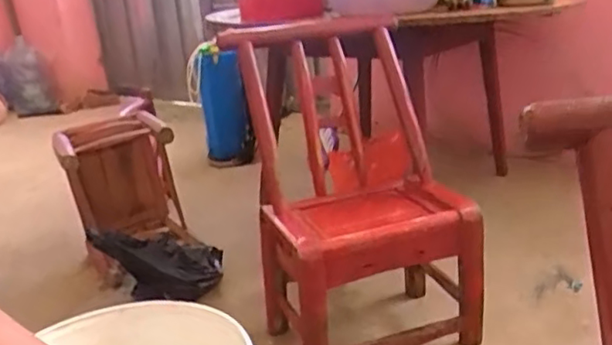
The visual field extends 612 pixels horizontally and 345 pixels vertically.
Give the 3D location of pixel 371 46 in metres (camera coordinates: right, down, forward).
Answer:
(0.152, -0.289, 1.427)

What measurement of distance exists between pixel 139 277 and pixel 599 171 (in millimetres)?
1351

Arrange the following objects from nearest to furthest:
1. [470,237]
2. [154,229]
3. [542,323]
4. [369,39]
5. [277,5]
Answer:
[470,237] → [542,323] → [369,39] → [277,5] → [154,229]

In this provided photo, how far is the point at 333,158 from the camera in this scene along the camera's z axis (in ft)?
6.562

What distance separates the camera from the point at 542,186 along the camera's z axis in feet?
6.996

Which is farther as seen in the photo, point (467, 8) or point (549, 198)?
point (549, 198)

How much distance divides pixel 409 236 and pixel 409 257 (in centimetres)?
5.2

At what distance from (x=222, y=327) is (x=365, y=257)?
0.427 metres

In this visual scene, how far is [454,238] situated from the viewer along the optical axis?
1.130m

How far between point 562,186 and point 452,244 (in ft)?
3.722

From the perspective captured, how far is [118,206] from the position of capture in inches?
75.14

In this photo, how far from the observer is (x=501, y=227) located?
2157mm

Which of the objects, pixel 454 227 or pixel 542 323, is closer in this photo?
pixel 454 227

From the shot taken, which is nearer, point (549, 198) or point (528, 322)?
point (528, 322)

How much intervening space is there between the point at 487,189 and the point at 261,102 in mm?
1312

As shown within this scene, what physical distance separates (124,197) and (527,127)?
164.4 centimetres

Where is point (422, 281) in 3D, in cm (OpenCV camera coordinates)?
(27.0, 25.2, 140.5)

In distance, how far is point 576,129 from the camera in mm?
408

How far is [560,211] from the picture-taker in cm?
204.2

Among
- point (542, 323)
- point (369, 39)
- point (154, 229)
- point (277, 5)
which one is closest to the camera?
point (542, 323)

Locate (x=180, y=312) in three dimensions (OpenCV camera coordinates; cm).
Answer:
(-15.6, 17.5, 77.2)

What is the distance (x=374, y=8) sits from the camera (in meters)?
1.533

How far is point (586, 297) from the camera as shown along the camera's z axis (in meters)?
1.338
